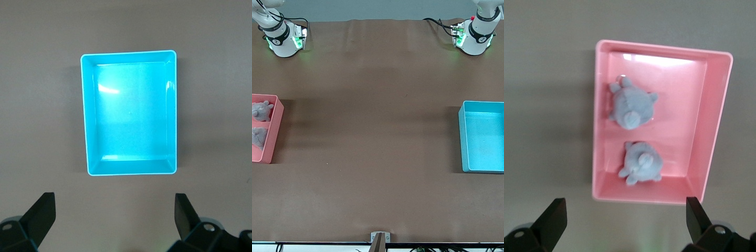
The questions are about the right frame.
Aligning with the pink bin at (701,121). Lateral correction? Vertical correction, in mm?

Right 157 mm and up 36 mm.

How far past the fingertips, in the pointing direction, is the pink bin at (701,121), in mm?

~309 mm.

